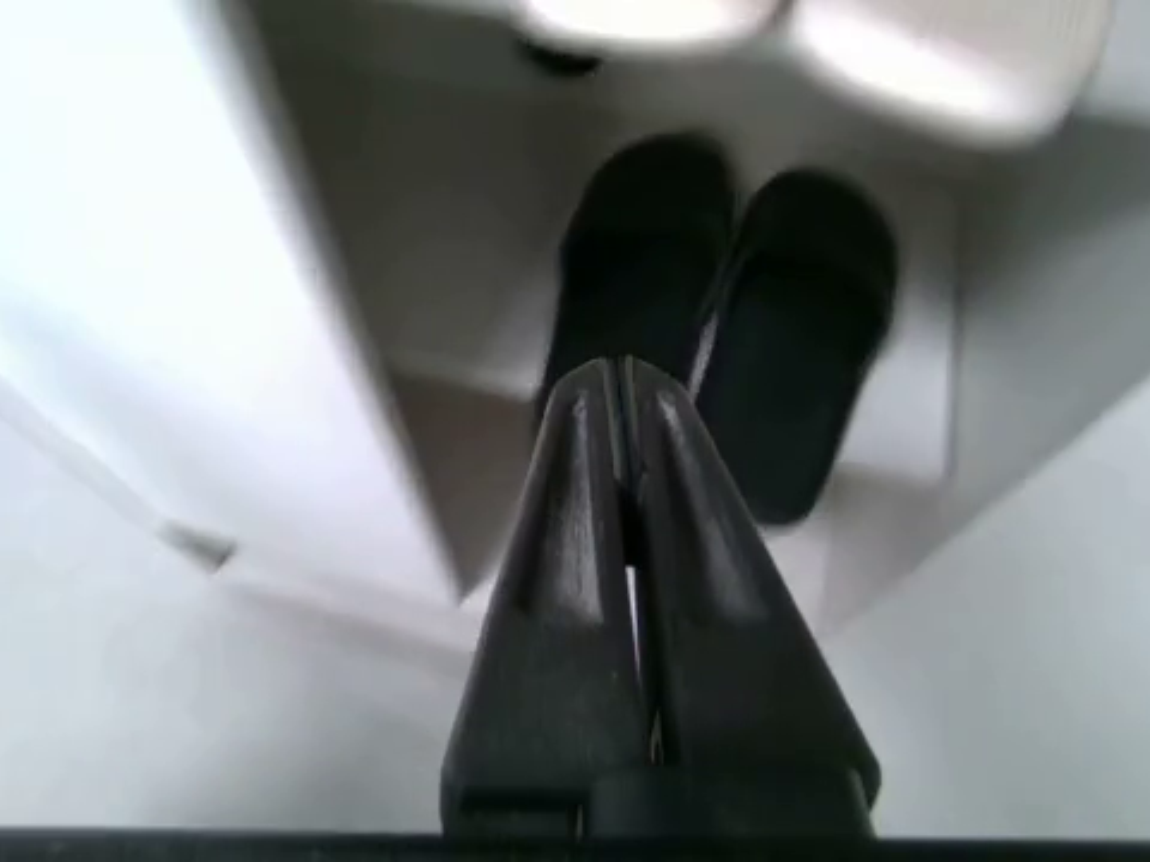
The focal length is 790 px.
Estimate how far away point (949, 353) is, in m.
0.457
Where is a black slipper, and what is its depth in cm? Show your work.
Pixel: (801, 326)
Opposite edges: (718, 324), (866, 371)
Span in pixels = sqrt((866 - 718)^2 + (371 - 324)^2) = 155 px
Real span ≈ 8.7 cm
Depth = focal length * real span / span in pixels = 790 * 8.7 / 155 = 44.3 cm
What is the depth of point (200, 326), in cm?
36.2
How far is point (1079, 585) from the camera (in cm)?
75.6
